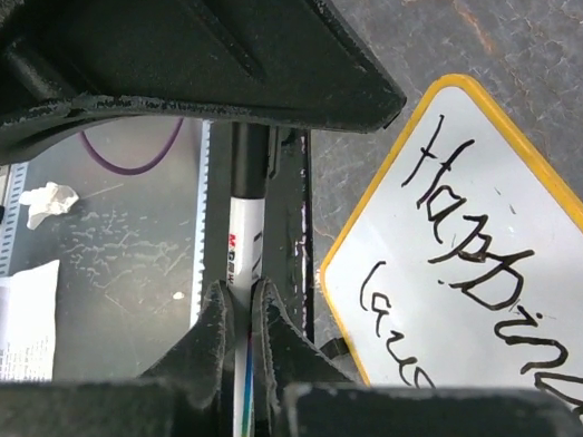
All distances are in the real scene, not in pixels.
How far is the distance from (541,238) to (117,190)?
49.3 centimetres

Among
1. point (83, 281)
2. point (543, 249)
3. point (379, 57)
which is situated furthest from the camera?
point (83, 281)

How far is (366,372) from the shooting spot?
0.354m

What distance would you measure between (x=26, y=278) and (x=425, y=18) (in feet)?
1.862

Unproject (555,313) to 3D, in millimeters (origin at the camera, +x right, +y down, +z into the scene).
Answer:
(113, 41, 214)

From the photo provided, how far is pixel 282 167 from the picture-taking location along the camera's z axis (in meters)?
0.480

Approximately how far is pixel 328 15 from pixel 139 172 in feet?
1.628

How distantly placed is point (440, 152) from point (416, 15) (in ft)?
0.850

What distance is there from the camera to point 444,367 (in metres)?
0.280

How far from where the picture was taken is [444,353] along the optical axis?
10.95 inches

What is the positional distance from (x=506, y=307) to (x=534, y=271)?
2.5 centimetres

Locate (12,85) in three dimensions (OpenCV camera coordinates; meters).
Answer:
(-0.067, -0.032, 0.111)

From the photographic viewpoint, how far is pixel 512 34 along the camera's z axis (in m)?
0.415

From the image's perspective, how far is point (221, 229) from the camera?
19.24 inches

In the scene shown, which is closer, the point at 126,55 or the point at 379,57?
the point at 126,55

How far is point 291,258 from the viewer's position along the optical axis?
0.445 metres

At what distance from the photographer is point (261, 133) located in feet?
0.433

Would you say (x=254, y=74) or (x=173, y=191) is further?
(x=173, y=191)

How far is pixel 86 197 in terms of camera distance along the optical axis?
611mm

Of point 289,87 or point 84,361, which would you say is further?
point 84,361

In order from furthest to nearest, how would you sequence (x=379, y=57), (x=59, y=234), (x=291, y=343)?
(x=59, y=234), (x=379, y=57), (x=291, y=343)

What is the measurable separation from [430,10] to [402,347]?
0.314m

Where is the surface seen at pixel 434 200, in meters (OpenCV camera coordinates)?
(0.077, -0.010, 0.269)
